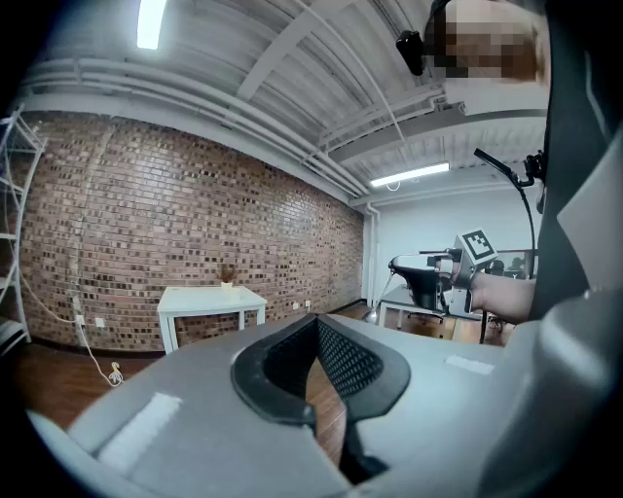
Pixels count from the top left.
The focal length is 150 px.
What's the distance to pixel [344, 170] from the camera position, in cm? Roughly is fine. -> approx. 222 centimeters
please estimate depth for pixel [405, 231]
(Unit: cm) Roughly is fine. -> approx. 288 centimeters
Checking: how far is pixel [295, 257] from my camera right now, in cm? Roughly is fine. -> approx. 213 centimeters
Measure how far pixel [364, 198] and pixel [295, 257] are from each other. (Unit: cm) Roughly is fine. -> approx. 205 centimeters
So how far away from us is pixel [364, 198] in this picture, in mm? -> approx. 3041 millimeters
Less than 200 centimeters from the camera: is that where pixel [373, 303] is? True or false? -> false
